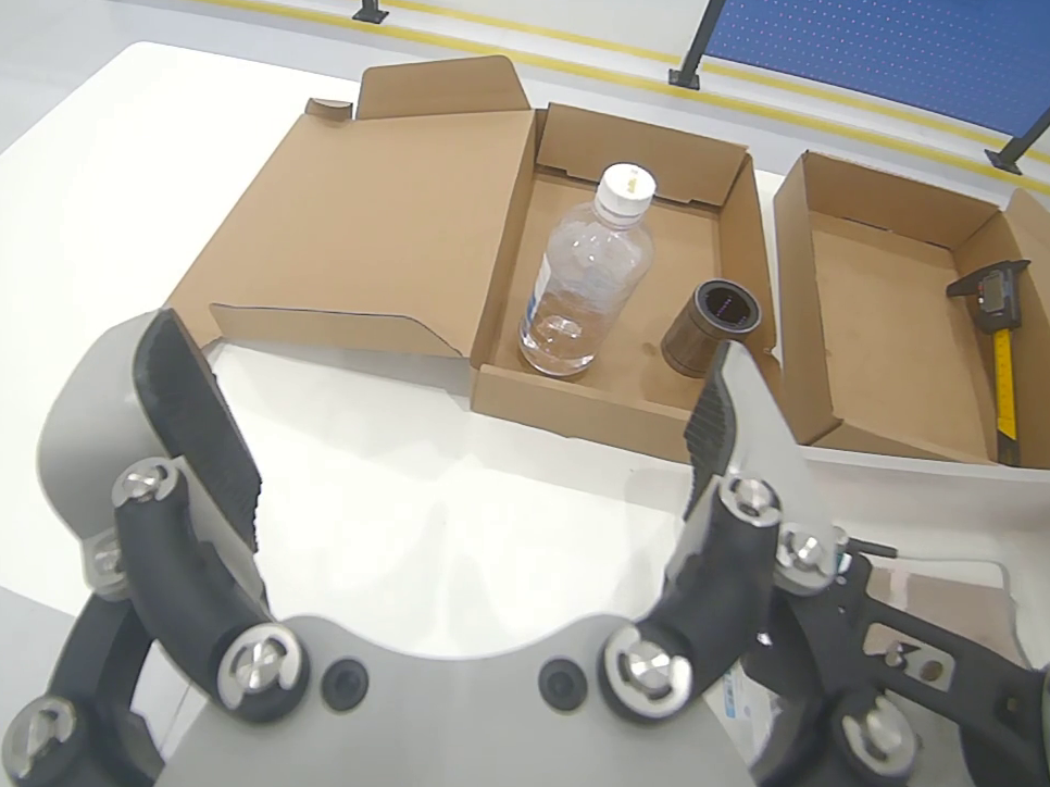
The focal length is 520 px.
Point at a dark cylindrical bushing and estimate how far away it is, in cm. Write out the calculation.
Position in the image: (722, 312)
Edges: (670, 364), (745, 289)
Span in pixels = sqrt((745 - 670)**2 + (364 - 289)**2) = 106 px
Actual span ~ 8.2 cm
Depth = focal length * actual span / span in pixels = 520 * 8.2 / 106 = 40.2 cm
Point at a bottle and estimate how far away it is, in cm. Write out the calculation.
Position in the image: (597, 257)
Edges: (548, 243), (630, 294)
Span in pixels = sqrt((630 - 548)**2 + (294 - 243)**2) = 97 px
Actual span ~ 6.1 cm
Depth = focal length * actual span / span in pixels = 520 * 6.1 / 97 = 32.7 cm
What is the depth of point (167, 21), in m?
2.29
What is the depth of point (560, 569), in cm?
34.3
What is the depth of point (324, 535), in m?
0.34
